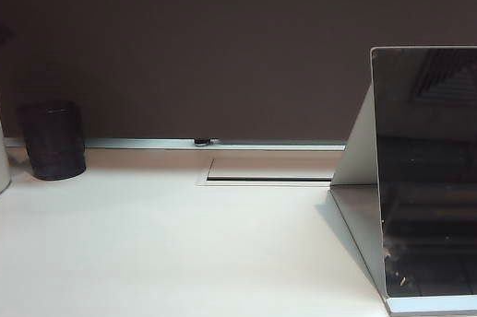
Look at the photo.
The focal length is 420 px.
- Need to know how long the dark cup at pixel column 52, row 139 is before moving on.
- 11.0 centimetres.
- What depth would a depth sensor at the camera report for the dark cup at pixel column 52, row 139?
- About 57.4 centimetres.
